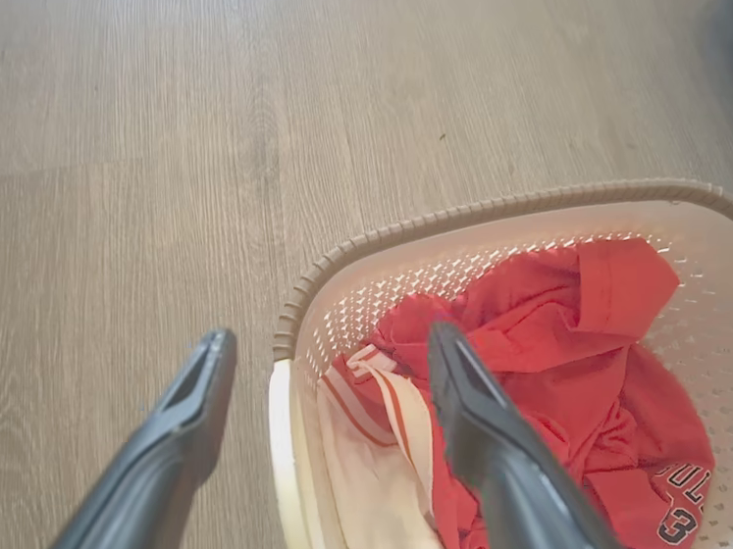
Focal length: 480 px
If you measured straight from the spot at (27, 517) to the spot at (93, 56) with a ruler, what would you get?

roughly 435 mm

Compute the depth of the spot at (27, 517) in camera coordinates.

roughly 333 mm

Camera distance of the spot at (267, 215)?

roughly 434 mm

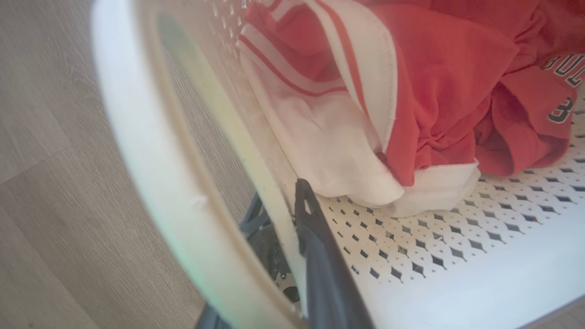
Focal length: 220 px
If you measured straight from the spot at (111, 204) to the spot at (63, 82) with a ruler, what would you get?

roughly 214 mm

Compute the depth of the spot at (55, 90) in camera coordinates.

roughly 344 mm

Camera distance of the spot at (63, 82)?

roughly 343 mm

